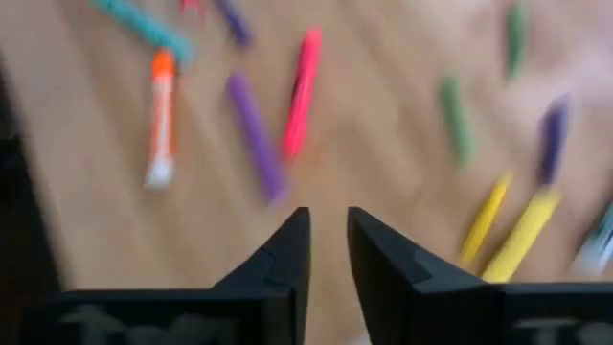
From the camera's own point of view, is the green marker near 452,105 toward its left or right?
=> Right.
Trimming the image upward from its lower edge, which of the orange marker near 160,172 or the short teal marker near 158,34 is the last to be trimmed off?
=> The short teal marker.
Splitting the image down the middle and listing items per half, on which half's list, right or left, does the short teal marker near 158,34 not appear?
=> Right.
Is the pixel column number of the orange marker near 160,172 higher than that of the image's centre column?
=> No.
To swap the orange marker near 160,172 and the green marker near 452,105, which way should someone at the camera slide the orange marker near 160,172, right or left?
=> Right.
